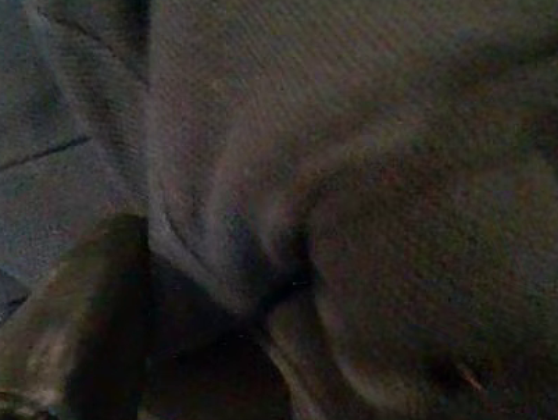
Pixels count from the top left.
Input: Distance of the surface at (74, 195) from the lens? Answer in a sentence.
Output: The depth of the surface at (74, 195) is 9.9 centimeters.
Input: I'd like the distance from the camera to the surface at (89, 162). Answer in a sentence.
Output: The distance between the lens and the surface at (89, 162) is 9.9 centimeters.
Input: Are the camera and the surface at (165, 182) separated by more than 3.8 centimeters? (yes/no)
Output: yes
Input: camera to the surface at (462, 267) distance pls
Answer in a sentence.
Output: From the viewpoint of this photo, the surface at (462, 267) is 6.0 centimeters away.
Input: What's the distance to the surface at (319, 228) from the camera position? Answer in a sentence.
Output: From the lens, the surface at (319, 228) is about 6.5 centimeters away.
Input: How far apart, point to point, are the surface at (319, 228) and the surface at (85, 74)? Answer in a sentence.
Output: Measured in 3D, the distance from the surface at (319, 228) to the surface at (85, 74) is 4.9 centimeters.
